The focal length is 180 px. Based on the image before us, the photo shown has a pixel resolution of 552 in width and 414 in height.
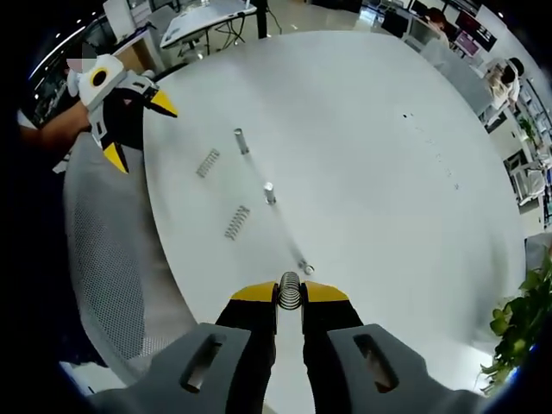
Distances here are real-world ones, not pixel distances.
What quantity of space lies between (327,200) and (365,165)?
101mm

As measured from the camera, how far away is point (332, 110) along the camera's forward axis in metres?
0.332

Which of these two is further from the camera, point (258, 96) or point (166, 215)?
point (258, 96)

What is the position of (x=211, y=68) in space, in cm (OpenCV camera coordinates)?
(-20.1, -37.9, 38.4)

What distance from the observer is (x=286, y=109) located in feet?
1.083

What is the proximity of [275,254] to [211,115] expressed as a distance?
301 millimetres

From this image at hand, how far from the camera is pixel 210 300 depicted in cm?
23.6

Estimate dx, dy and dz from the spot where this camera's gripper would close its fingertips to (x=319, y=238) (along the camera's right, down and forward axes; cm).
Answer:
(4.9, -0.9, 13.8)

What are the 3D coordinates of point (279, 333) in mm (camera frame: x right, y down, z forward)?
(-5, 194, 223)

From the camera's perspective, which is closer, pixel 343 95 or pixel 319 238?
pixel 319 238

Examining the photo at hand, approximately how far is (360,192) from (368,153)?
84 millimetres

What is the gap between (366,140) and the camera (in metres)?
0.312

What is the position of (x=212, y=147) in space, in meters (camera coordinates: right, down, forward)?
(-0.128, -0.100, 0.306)

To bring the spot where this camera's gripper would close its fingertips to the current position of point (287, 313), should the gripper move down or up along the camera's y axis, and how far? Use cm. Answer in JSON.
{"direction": "down", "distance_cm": 9.9}

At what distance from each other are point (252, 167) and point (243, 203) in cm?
6.1

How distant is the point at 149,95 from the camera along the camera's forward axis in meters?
0.166

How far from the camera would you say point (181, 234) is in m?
0.264

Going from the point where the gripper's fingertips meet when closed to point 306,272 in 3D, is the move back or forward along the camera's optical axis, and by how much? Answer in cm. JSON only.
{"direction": "forward", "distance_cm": 12.4}

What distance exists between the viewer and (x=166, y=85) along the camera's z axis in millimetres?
375

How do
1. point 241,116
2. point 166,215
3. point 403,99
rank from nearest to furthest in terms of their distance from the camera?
point 166,215
point 241,116
point 403,99

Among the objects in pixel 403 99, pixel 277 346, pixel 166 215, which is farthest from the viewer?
pixel 403 99

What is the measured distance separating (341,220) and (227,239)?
6.94 inches

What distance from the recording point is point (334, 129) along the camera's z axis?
1.041 feet

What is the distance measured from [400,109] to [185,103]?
529 mm

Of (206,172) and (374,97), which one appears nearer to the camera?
(206,172)

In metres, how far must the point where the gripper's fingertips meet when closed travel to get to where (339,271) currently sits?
0.152

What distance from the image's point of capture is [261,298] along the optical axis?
8.7 centimetres
